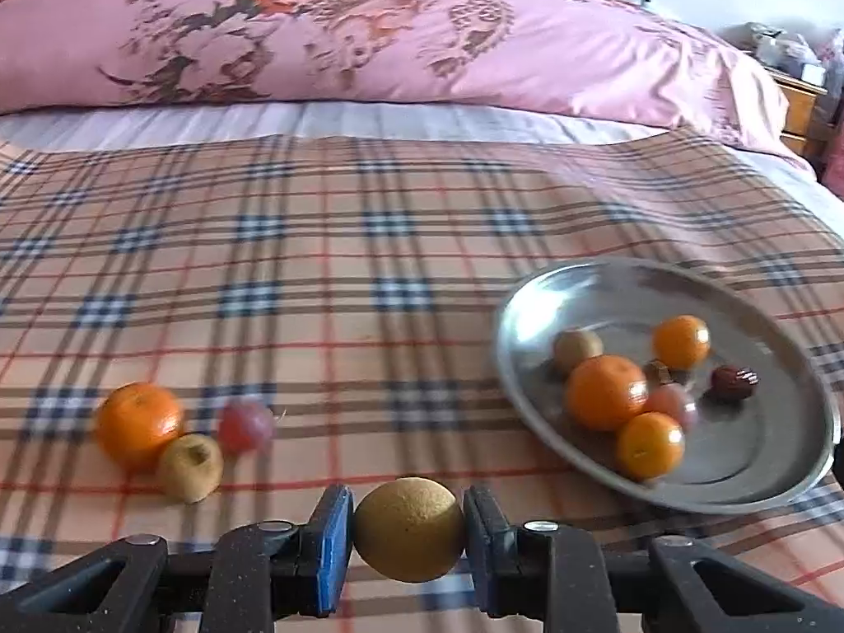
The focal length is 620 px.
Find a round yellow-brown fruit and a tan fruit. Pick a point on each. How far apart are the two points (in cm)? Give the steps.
Round yellow-brown fruit: pixel (408, 527), depth ≈ 13.3 cm
Tan fruit: pixel (189, 471), depth ≈ 24.5 cm
Offset across the image ≈ 9.5 cm
Depth offset = 24.5 - 13.3 = 11.2 cm
Distance = √(offset across the image² + depth offset²) = √(9.5² + 11.2²) = 14.7 cm
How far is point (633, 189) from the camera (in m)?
0.557
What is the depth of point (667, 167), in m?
0.619
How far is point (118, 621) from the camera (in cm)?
6.6
